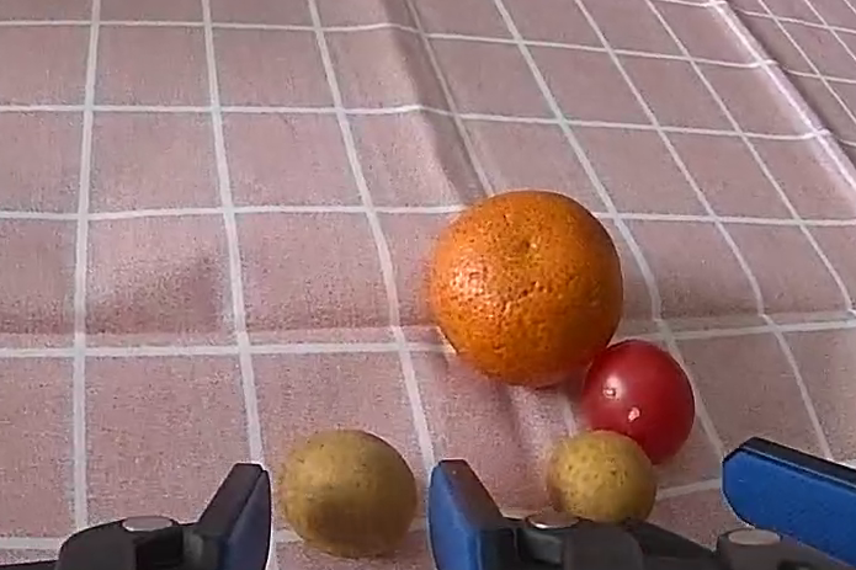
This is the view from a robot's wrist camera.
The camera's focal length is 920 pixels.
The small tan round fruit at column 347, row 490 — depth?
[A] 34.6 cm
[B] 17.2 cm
[B] 17.2 cm

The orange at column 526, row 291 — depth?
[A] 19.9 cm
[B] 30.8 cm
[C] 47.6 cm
[A] 19.9 cm

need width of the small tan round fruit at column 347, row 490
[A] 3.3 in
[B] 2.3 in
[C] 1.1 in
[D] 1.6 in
[C] 1.1 in

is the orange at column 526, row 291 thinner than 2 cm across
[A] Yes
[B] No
[B] No

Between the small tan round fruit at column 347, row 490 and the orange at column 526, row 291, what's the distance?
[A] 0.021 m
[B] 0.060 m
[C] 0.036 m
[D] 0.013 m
[B] 0.060 m

